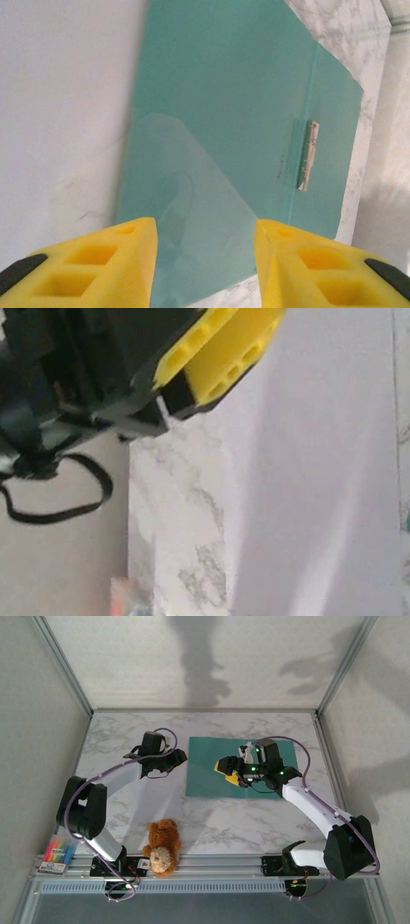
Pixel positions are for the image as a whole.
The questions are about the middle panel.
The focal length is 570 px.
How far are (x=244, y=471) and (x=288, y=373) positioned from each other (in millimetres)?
96

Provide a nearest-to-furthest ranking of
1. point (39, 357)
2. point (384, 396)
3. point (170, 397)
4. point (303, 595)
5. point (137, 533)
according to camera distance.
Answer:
1. point (39, 357)
2. point (170, 397)
3. point (384, 396)
4. point (303, 595)
5. point (137, 533)

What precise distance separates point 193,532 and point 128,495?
193mm

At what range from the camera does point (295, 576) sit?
40.0 cm

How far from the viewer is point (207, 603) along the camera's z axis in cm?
52.7

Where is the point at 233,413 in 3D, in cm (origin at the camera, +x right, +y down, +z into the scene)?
(2.5, -4.0, 48.3)

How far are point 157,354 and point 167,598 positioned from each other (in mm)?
451

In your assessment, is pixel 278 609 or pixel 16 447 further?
pixel 278 609

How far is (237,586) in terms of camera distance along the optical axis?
47.5cm

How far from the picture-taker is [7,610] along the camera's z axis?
28.18 inches

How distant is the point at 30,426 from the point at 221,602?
1.022ft

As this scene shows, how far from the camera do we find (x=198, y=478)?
545mm

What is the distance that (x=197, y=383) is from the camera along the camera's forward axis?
26.9 cm

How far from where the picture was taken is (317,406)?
1.244 ft

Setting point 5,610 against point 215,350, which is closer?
point 215,350

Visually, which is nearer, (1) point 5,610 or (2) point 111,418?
(2) point 111,418

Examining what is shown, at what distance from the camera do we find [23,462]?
0.253m

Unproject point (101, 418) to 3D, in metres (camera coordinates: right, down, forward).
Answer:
(-0.040, -0.017, 0.227)

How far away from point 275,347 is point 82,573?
45.6 centimetres

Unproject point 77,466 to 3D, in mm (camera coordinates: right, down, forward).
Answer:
(-162, 8, 741)

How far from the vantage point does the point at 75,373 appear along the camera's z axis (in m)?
0.221

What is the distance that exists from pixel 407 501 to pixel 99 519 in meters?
0.521

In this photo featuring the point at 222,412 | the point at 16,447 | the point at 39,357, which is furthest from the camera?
the point at 222,412
